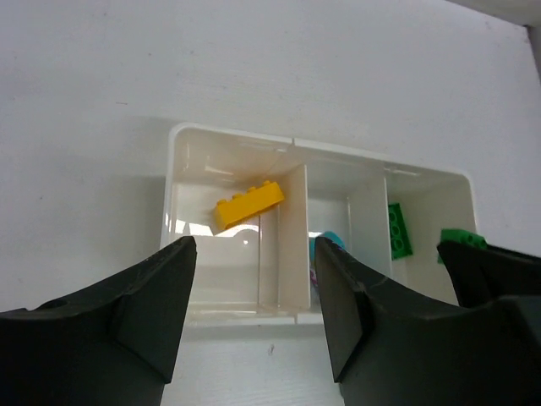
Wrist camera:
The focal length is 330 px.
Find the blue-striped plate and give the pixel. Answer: not visible
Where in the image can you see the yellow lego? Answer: (247, 204)
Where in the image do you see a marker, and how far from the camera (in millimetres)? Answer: marker not visible
